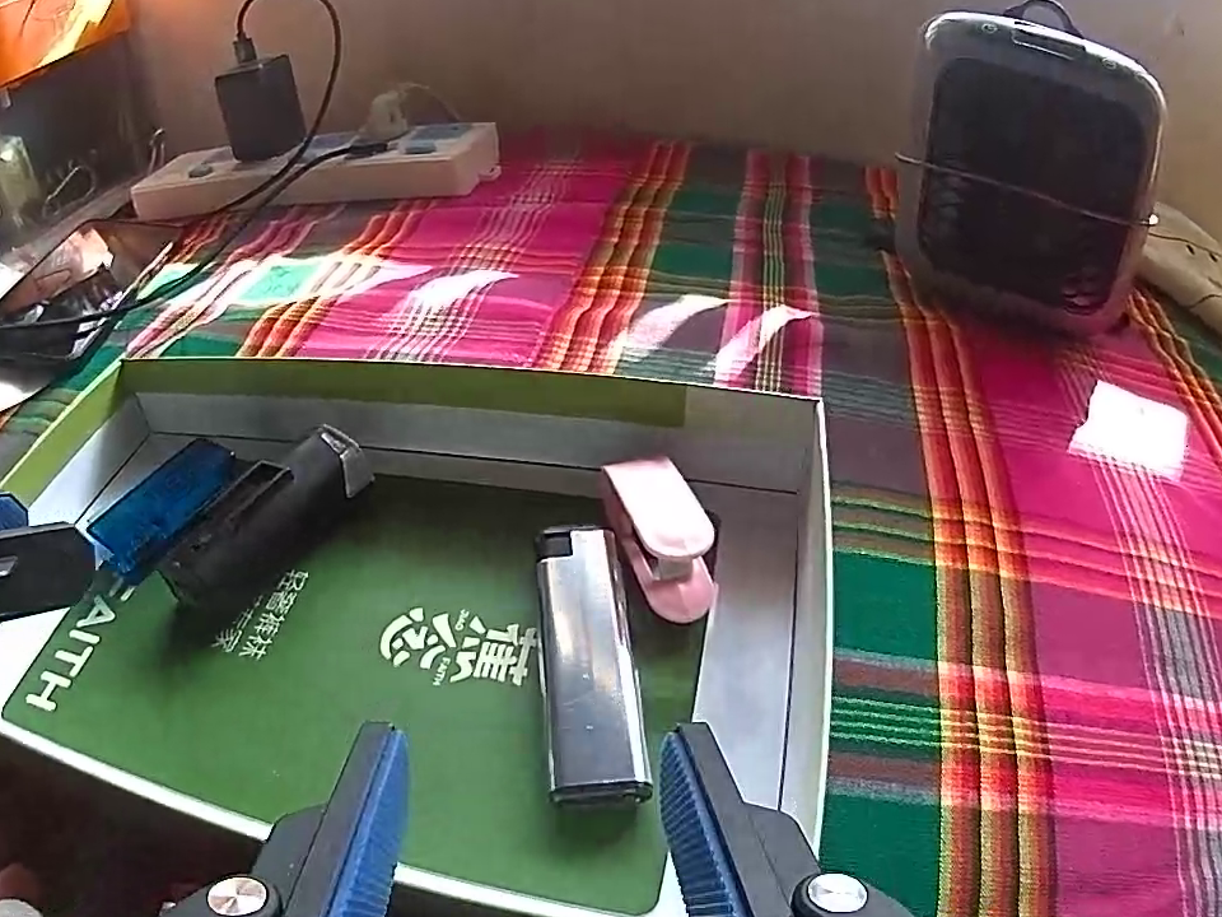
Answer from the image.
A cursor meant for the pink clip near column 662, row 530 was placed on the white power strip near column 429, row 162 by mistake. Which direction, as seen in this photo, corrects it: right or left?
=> right
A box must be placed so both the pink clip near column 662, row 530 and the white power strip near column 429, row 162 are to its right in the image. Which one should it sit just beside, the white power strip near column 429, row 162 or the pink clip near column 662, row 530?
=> the white power strip
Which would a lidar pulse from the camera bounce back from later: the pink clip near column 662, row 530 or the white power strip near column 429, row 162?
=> the white power strip
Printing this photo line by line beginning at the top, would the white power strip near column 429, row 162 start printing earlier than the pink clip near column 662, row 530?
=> yes
